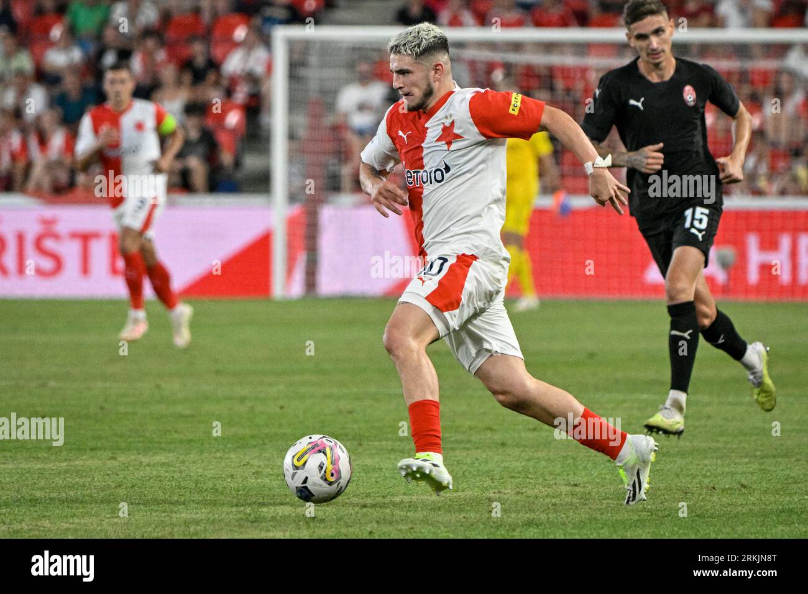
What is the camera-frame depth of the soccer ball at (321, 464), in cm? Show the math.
Opposite edges: (317, 434), (317, 504)
Real size parallel to the image plane ≈ 29.8 cm
Apparent size = 504 − 434 = 70 px
Focal length ≈ 1310 px
Distance from the camera = focal length × real size / apparent size = 1310 × 29.8 / 70 = 557.7 cm
